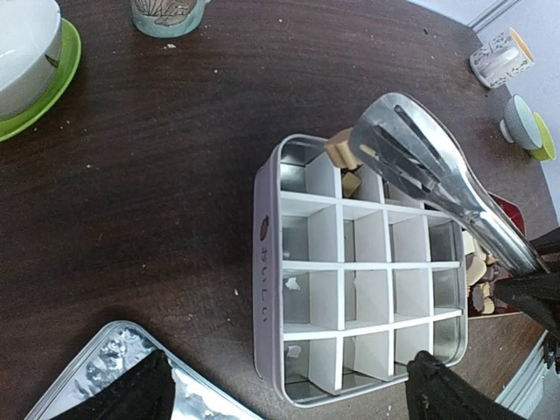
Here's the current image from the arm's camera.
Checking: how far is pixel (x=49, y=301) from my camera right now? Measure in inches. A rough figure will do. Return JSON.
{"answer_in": 6}
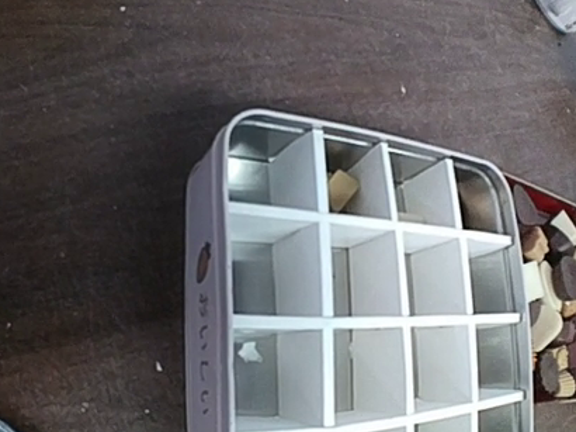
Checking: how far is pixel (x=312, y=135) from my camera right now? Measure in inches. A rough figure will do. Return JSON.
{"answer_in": 9}
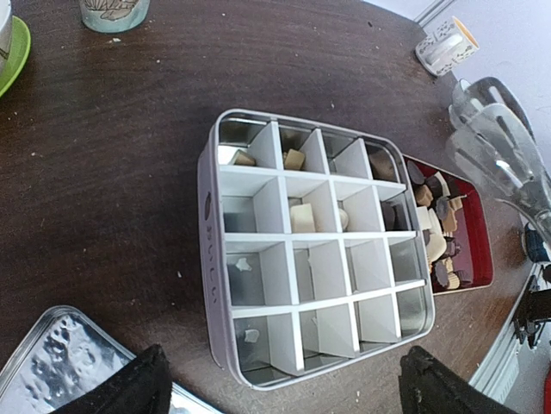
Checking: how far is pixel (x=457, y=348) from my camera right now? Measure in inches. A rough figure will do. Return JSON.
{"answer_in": 12}
